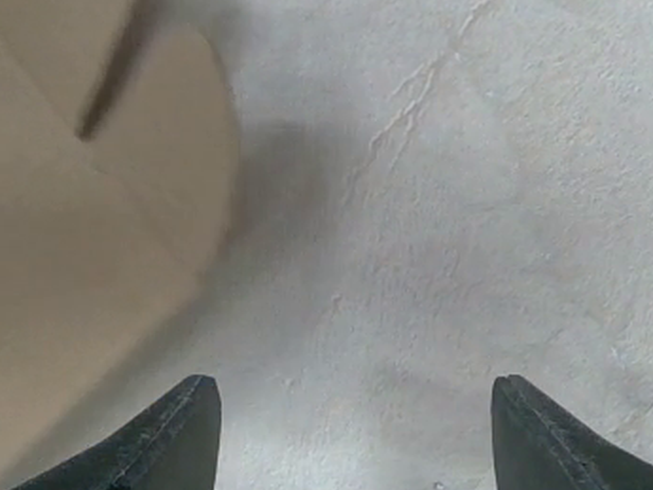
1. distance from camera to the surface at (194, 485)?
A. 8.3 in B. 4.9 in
B.
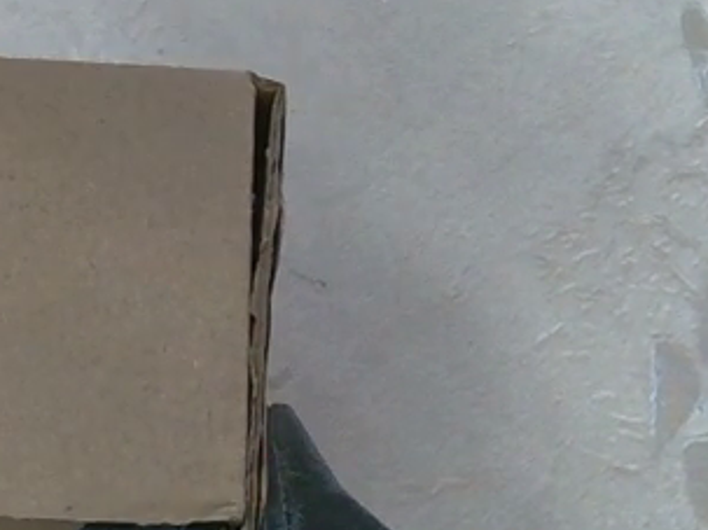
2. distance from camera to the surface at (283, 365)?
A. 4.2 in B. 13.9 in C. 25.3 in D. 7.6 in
D.
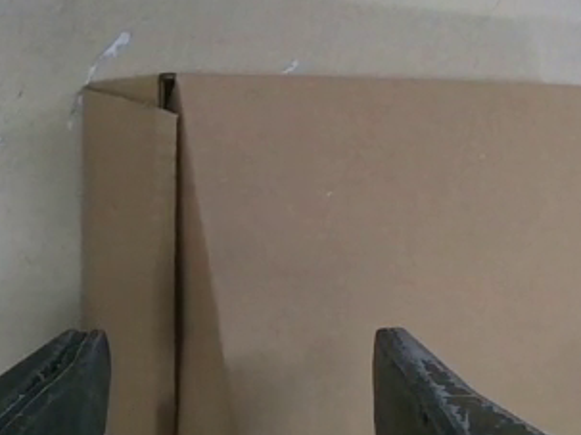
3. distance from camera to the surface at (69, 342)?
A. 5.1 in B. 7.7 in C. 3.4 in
A.
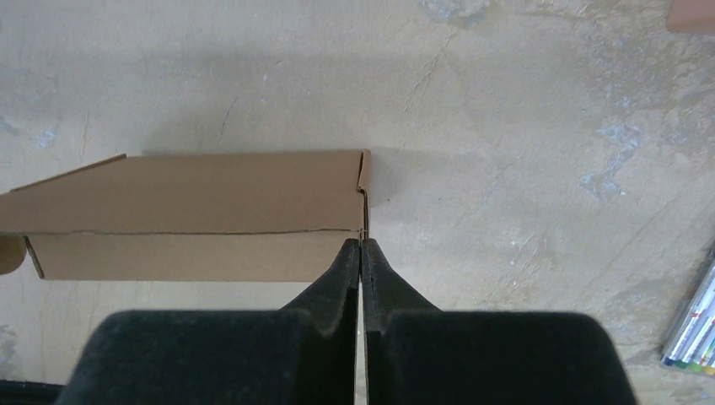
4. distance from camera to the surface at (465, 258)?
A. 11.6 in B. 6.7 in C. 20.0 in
A.
